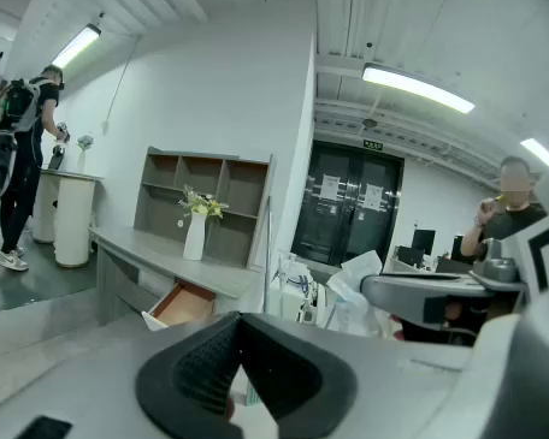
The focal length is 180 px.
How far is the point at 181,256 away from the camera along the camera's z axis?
2.617 ft

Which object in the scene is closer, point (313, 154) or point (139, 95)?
point (139, 95)

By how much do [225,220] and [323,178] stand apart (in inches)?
114.96

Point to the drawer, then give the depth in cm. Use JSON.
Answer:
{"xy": [184, 302], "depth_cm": 65.7}

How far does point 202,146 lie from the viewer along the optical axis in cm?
108.1

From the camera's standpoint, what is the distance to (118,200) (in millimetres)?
1210

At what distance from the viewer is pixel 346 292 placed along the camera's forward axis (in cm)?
16.6

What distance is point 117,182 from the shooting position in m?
1.218

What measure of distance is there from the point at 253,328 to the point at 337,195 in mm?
3694

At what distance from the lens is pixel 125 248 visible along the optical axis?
667mm

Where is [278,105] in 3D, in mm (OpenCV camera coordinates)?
(48, -687, 1009)

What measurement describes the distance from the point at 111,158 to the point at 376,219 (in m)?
4.180

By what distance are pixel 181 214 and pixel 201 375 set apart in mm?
1194

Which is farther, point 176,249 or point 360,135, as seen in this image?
point 360,135

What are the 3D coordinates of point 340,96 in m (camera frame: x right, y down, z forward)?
(1.013, -1.753, 2.377)

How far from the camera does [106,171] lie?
1.245 metres

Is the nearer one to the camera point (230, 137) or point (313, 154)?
point (230, 137)

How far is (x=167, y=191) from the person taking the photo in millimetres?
1111
